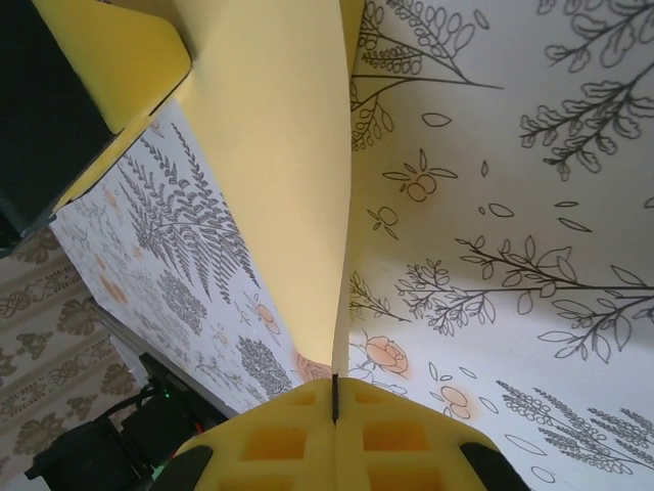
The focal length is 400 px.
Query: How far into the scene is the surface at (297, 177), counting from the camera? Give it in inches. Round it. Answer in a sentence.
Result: The surface at (297, 177) appears at a camera distance of 5 inches.
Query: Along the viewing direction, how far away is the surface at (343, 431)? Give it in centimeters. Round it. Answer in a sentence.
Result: The estimated depth of the surface at (343, 431) from the camera is 7 centimeters.
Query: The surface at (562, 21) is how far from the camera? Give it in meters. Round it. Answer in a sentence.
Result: Along the camera's viewing axis, the surface at (562, 21) is 0.06 meters out.
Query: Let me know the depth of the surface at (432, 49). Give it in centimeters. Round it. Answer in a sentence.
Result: Relative to the camera, the surface at (432, 49) sits at a depth of 8 centimeters.
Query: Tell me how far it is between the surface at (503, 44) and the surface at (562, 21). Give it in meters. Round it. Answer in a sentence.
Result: The surface at (562, 21) lies at a distance from the surface at (503, 44) of about 0.01 meters.
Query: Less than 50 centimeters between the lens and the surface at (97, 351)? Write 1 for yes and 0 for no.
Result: 0
